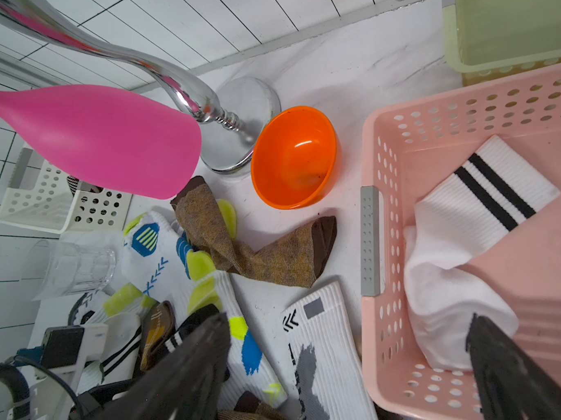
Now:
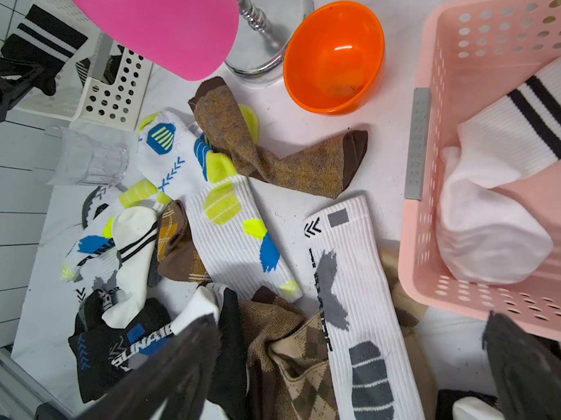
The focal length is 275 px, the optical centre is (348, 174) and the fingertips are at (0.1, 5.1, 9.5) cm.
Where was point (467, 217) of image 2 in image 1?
[433, 299]
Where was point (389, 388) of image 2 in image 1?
out of view
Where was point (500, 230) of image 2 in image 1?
[468, 308]
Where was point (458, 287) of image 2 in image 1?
[430, 380]
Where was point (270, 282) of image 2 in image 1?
[254, 385]
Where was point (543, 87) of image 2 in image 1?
[484, 163]
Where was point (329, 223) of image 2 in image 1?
[306, 315]
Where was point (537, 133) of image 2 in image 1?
[486, 207]
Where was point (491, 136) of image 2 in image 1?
[444, 214]
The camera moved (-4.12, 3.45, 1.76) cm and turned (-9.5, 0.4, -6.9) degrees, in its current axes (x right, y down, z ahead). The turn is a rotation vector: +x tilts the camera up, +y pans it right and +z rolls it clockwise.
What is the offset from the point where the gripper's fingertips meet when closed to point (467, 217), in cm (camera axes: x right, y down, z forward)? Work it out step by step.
Same point in image 1: (433, 299)
Lens distortion: small
Corrected for the turn = (433, 299) rotated by (9.5, -0.4, 6.9) degrees = (414, 256)
Shift in x = 414 - 467 = -53 px
Pixels from centre = 414 - 348 = 66 px
Depth = (focal length × move right - pixels from centre × move ahead) / shift = (275 × (-4.12) - 66 × 1.76) / (-53) = (-1133 - 116.16) / (-53) = -1249.16 / (-53) = 23.6 cm
Right of the camera ≈ 10.2 cm
Down from the camera ≈ 3.4 cm
From the fingertips = (right, down, depth) - fingertips = (10.2, 3.4, 23.6) - (0.1, 5.1, 9.5) = (10.1, -1.7, 14.1) cm
Would closing now pinch that exact spot? no
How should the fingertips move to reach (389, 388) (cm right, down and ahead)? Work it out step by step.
Same point in image 1: out of view, so can't triangulate
Depth by eye ≈ 22.0 cm
Right of the camera ≈ 3.3 cm
Down from the camera ≈ 16.0 cm
From the fingertips = (right, down, depth) - fingertips = (3.3, 16.0, 22.0) - (0.1, 5.1, 9.5) = (3.2, 10.9, 12.5) cm
Would closing now pinch that exact spot? no
